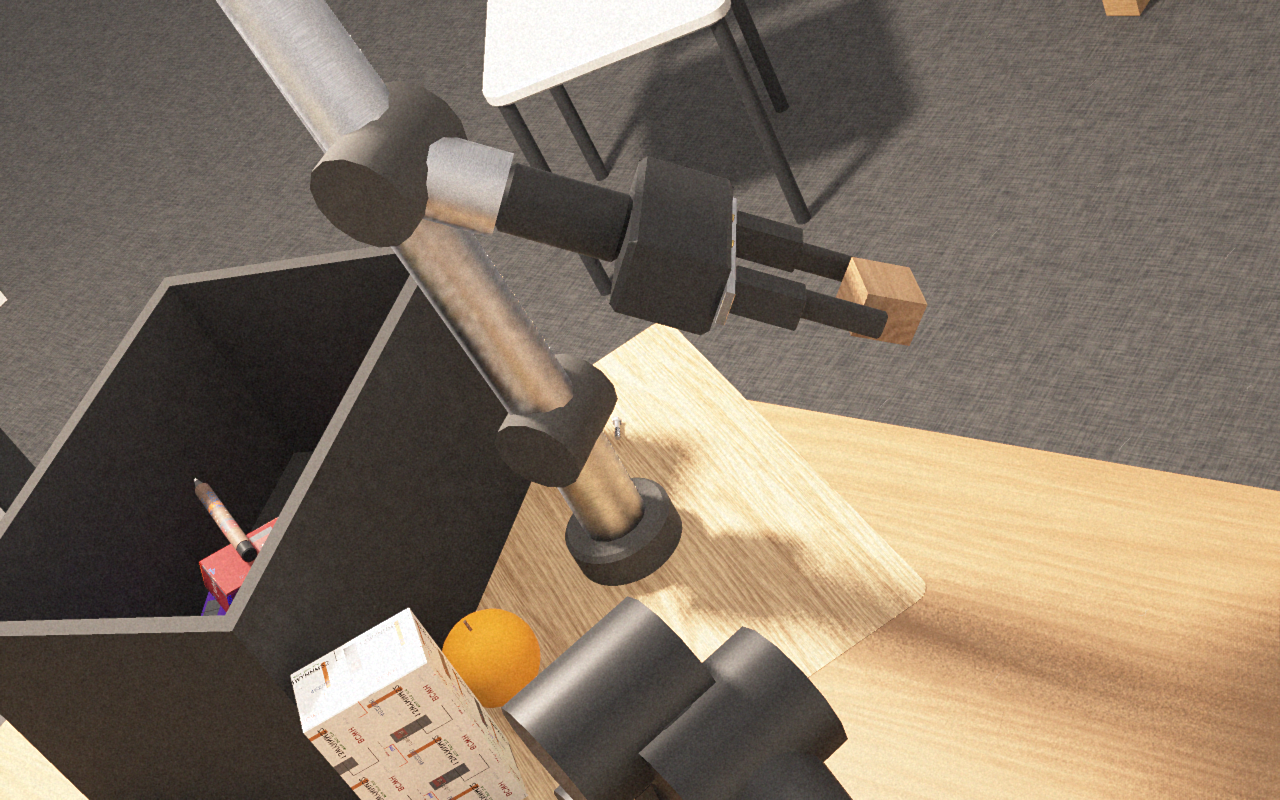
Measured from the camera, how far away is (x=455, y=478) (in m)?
1.418

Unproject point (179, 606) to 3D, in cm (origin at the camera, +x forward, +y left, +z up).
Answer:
(153.6, 40.0, -17.9)

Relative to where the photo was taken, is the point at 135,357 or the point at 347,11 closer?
the point at 135,357

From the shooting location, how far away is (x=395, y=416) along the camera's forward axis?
53.28 inches

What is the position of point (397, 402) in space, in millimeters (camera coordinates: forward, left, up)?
(1357, 186, -2)

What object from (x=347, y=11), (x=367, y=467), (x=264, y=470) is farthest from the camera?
(x=347, y=11)

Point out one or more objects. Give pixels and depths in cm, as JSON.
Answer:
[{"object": "block", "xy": [885, 296], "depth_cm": 106.8}, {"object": "box", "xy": [403, 720], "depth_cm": 119.0}]

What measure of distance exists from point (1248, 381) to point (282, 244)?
7.070 ft

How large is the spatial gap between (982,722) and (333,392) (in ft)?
2.312

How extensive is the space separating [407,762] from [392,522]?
20.3cm

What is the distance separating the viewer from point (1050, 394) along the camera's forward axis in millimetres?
2580

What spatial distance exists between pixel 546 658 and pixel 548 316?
6.275ft

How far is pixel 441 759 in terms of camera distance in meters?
1.220

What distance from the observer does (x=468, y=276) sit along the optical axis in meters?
1.215

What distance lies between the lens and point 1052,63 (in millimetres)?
3173

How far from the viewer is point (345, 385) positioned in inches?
62.53

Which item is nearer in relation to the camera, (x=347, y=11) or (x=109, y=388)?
(x=109, y=388)

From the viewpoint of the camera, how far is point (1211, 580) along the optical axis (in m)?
1.164
